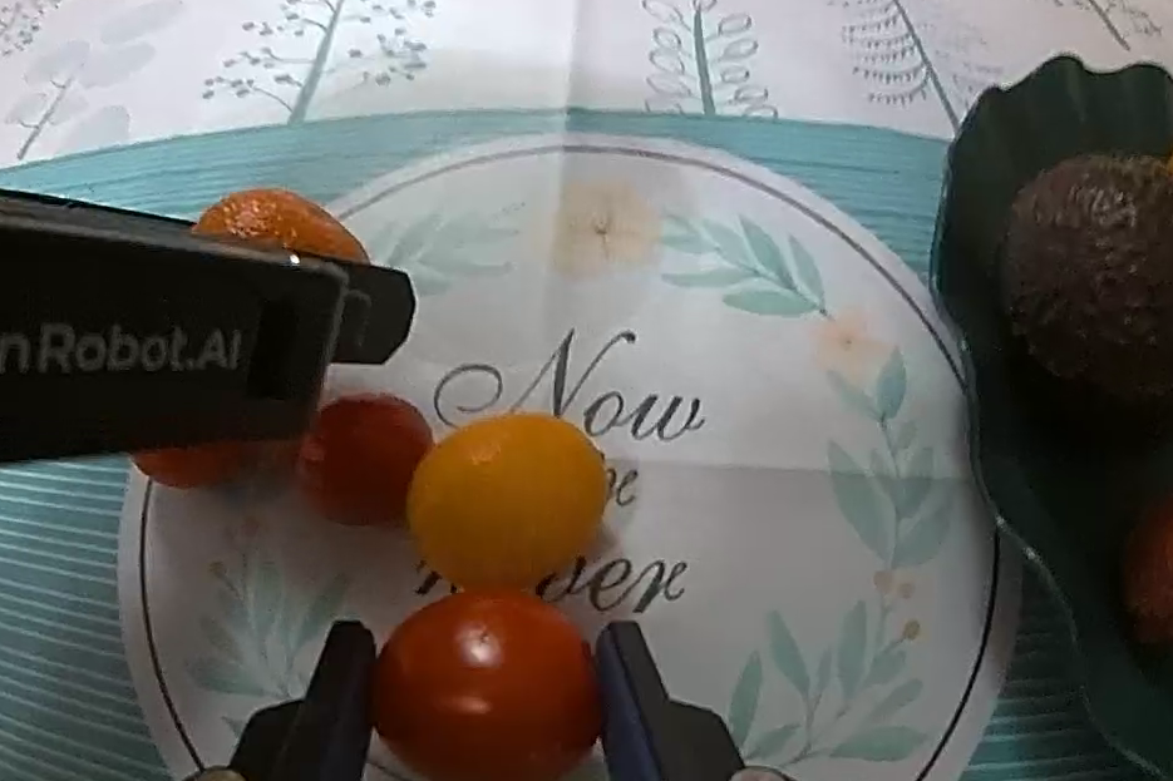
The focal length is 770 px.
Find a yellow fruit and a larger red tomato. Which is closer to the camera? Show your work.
Yellow fruit: at (507, 503), depth ≈ 12.8 cm
Larger red tomato: at (488, 691), depth ≈ 10.6 cm
Compare the depths: 10.6 < 12.8
Closer to the camera: larger red tomato
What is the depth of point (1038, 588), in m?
0.129
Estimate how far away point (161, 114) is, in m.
0.240
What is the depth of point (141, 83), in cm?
25.4
